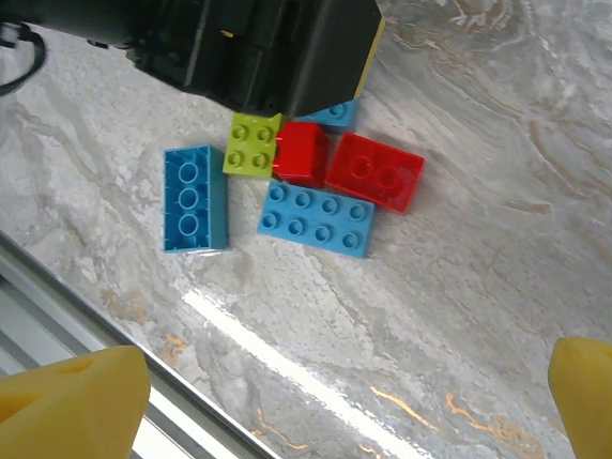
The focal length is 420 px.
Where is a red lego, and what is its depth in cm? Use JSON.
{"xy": [371, 171], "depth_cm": 23.2}
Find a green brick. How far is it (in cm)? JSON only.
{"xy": [250, 151], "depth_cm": 25.1}
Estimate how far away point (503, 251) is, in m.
0.23
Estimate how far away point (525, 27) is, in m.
0.25
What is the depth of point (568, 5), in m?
0.24
